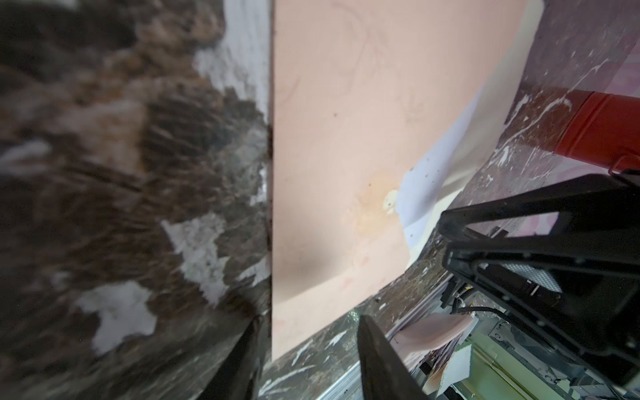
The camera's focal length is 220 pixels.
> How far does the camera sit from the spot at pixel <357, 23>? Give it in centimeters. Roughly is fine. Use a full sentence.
The range from the camera to the spot at pixel <357, 23> is 6 centimeters.
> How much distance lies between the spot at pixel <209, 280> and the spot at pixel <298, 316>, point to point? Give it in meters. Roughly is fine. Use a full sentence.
The actual distance between the spot at pixel <209, 280> and the spot at pixel <298, 316> is close to 0.06 meters.
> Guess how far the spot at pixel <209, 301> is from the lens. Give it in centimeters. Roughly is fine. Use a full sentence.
From the lens, the spot at pixel <209, 301> is about 8 centimeters away.
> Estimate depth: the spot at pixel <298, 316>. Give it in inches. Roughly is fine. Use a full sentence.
The spot at pixel <298, 316> is at a depth of 5 inches.
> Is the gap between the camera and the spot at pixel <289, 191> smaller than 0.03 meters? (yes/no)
No
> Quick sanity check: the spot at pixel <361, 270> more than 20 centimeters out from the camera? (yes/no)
No
